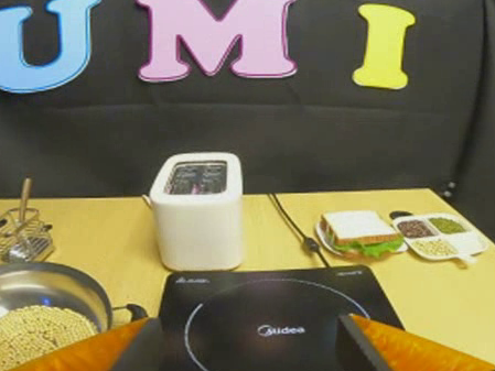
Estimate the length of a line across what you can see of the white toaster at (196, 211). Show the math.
Actual size ~ 11.5 cm
Endpoints: (154, 213), (242, 210)
Size in pixels = sqrt((242 - 154)**2 + (213 - 210)**2) = 88 px
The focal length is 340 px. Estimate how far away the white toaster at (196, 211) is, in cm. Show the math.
Distance = focal length * actual size / size in pixels = 340 * 11.5 / 88 = 44.4 cm
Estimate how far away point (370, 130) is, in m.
0.816
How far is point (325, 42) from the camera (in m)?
0.680
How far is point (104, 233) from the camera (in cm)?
61.3
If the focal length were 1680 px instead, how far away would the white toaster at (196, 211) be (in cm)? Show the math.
Distance = focal length * actual size / size in pixels = 1680 * 11.5 / 88 = 219.5 cm
